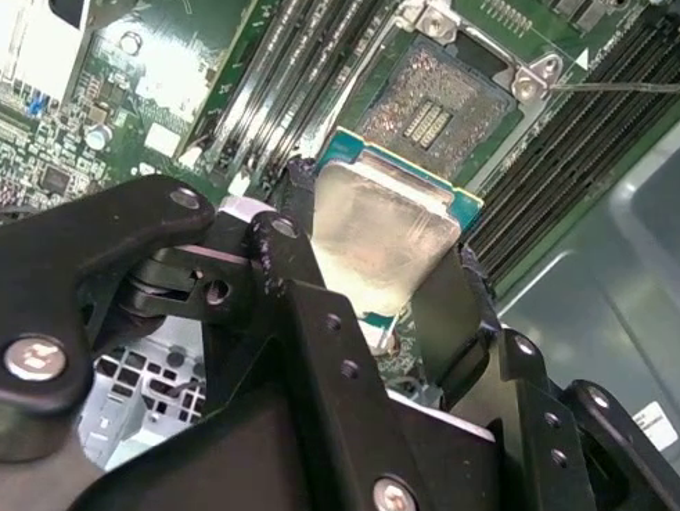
the spot at (474, 64) z-depth (millimetres): 221
the spot at (639, 212)–the spot at (644, 130) distance (millimetres): 35
farther target (the spot at (639, 212), the spot at (658, 324)): spot at (639, 212)
range to the spot at (644, 130) (millimetres): 236
the spot at (42, 222) camera range (millimetres): 80
the spot at (396, 302)/the spot at (443, 6) closer to camera: spot at (396, 302)
